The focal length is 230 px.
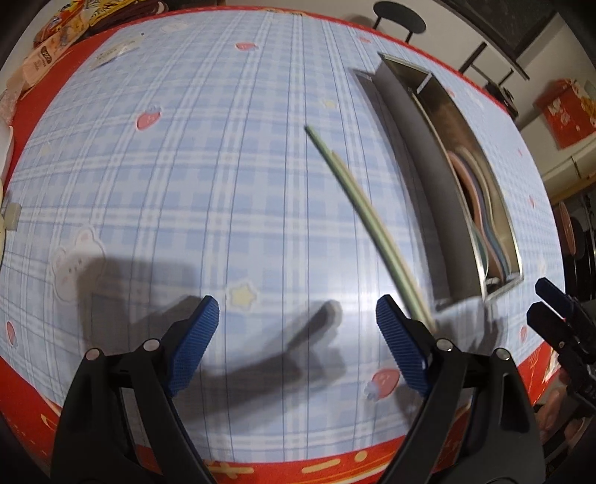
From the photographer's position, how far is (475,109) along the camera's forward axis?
0.990 feet

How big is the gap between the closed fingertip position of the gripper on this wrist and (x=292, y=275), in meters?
0.017

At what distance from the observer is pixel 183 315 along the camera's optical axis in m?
0.122

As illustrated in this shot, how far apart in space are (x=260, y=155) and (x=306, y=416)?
186 millimetres

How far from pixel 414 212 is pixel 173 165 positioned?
0.645 ft

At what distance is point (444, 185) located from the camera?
0.158m

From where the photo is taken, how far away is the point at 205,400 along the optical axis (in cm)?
10.8

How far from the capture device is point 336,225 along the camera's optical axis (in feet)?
0.520

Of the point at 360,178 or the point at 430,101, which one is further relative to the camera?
the point at 430,101

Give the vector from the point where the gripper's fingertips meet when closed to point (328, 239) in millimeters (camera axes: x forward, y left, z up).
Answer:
(24, -21, 34)

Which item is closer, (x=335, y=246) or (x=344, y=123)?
(x=335, y=246)

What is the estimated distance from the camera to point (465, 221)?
0.141 meters

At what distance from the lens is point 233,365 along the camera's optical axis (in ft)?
0.391

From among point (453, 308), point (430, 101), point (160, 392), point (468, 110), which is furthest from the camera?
point (468, 110)

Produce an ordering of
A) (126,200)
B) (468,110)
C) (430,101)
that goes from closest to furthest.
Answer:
1. (126,200)
2. (430,101)
3. (468,110)

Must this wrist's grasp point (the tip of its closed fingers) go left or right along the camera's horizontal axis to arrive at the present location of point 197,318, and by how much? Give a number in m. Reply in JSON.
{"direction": "left", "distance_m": 0.044}

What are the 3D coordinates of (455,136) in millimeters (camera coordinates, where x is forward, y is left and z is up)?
(209, -190, 123)

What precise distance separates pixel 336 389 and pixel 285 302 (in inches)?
2.74

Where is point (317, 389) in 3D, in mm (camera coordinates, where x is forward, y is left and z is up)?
(124, -12, -97)

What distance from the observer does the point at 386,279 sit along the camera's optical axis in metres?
0.155

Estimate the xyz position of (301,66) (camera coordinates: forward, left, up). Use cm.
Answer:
(20.9, -0.4, 19.8)

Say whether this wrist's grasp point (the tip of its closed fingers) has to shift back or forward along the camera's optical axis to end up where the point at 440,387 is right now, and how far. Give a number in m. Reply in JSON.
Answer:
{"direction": "back", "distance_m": 0.083}

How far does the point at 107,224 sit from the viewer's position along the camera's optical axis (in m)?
0.124

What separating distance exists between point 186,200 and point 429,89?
0.321 meters

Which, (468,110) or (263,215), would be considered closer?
(263,215)

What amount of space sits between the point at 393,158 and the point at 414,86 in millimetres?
165

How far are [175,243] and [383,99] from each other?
258 mm
